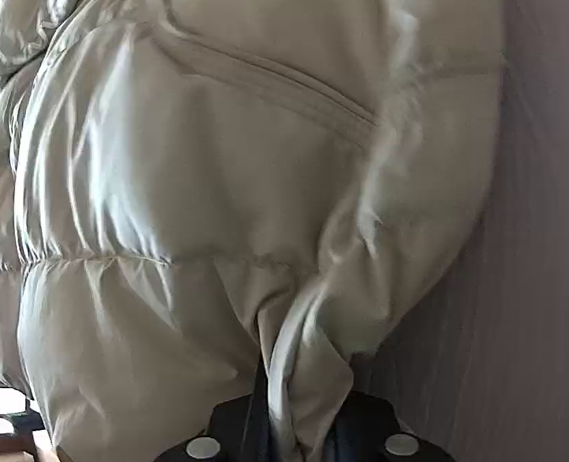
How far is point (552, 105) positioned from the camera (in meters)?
0.114

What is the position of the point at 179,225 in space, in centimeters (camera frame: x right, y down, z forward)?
(-3.0, -0.2, 11.8)

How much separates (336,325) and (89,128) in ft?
0.397

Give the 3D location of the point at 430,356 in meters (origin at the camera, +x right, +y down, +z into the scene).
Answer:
(0.050, 0.042, 0.133)

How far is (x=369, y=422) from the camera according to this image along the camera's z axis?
85mm

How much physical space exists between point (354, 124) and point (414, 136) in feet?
0.074

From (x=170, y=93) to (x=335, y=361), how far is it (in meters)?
0.093

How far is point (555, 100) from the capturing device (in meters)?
0.114

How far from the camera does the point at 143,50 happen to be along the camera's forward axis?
0.450 ft

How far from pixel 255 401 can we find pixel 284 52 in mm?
97

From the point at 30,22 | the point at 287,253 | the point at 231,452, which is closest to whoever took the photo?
the point at 231,452

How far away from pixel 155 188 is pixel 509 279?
11.3 cm

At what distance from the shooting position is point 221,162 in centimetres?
12.0

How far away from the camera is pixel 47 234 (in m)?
0.160

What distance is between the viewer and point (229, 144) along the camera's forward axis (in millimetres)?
119

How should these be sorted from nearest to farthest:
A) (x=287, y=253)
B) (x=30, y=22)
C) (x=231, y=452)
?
(x=231, y=452), (x=287, y=253), (x=30, y=22)

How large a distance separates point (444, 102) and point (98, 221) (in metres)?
0.115

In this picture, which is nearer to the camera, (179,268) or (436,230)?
(436,230)

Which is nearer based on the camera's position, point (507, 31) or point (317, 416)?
point (317, 416)

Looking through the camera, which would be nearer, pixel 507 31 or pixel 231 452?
pixel 231 452

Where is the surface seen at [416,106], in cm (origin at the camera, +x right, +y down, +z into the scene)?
(3.1, -3.1, 9.6)

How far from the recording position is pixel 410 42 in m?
0.096

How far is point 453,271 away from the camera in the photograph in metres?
0.132
